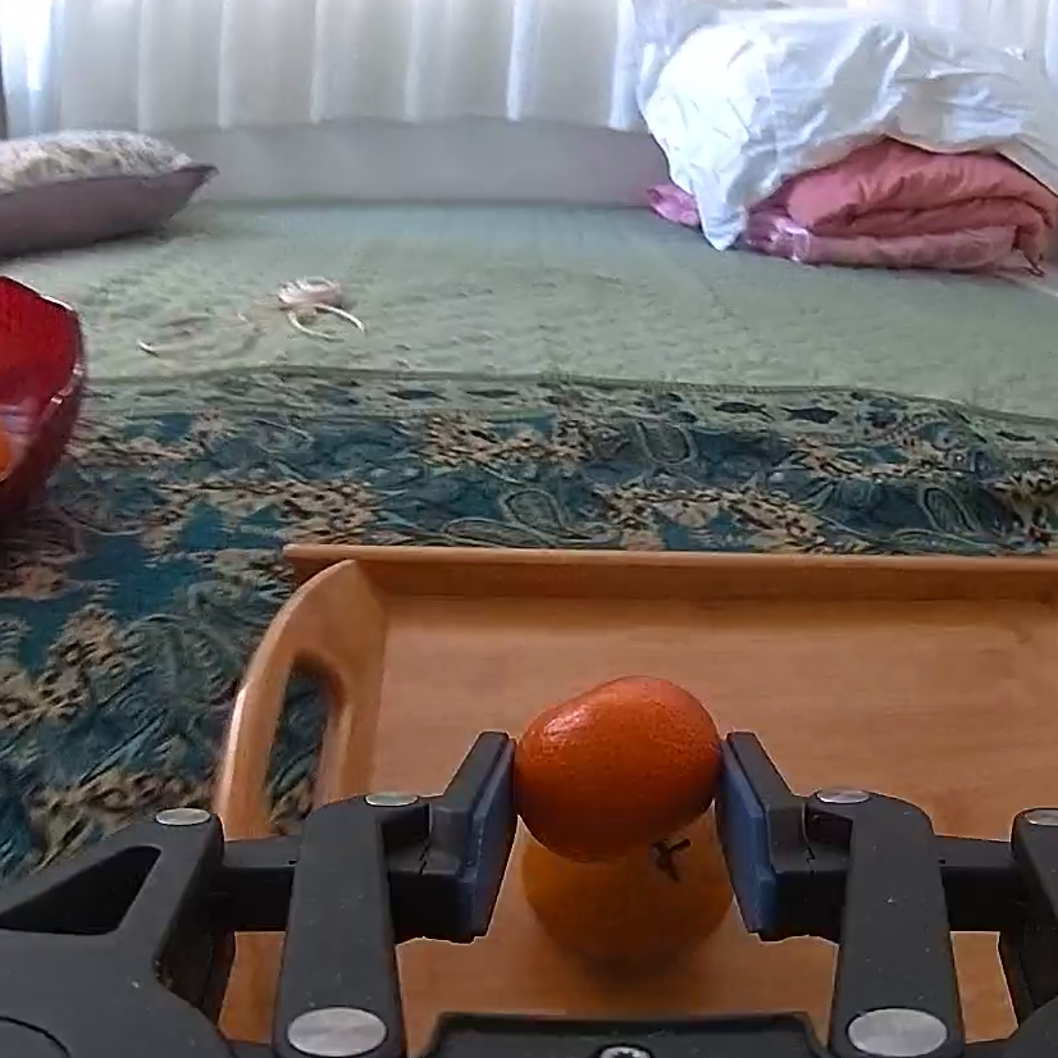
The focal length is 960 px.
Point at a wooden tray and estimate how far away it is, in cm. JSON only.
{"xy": [980, 691], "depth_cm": 35.1}
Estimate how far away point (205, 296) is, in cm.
87.8
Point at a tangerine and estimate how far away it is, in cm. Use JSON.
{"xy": [616, 766], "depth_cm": 13.6}
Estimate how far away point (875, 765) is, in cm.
30.7
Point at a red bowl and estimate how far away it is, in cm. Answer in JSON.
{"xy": [4, 355], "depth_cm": 46.1}
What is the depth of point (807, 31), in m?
1.372
